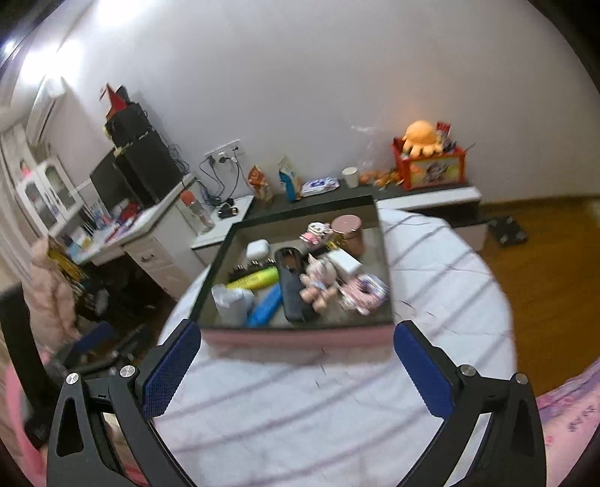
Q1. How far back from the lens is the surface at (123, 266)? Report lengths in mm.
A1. Somewhere near 1502 mm.

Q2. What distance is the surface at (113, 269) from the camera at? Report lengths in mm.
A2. Around 1446 mm.

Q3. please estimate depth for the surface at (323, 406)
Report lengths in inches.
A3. About 8.6 in from the camera.

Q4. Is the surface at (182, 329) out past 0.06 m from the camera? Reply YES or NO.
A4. YES

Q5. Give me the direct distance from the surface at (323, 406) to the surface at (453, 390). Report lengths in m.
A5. roughly 0.203 m

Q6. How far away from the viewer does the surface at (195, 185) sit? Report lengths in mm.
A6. About 1290 mm.

